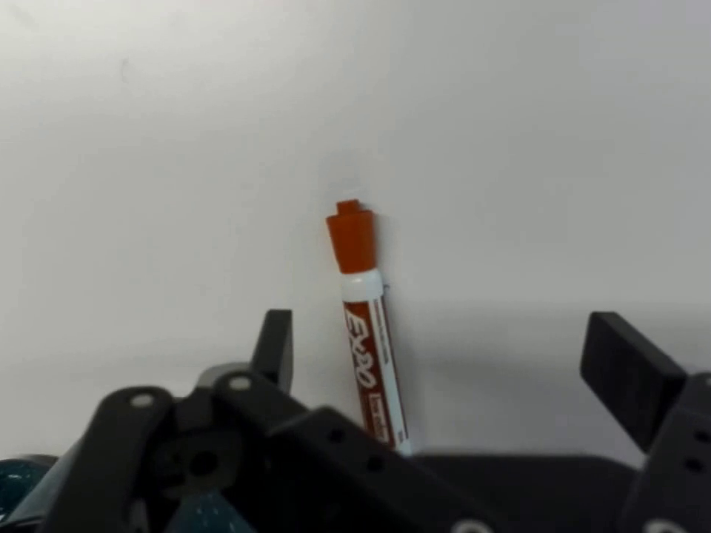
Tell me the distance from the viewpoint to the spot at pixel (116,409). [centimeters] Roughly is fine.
10 centimeters
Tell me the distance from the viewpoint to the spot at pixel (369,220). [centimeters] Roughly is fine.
21 centimeters
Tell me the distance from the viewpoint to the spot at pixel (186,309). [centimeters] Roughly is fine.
23 centimeters
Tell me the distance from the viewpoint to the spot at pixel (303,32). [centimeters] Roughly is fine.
21 centimeters
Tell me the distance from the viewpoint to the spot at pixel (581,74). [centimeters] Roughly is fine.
22 centimeters
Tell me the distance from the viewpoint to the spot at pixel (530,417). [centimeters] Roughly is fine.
25 centimeters
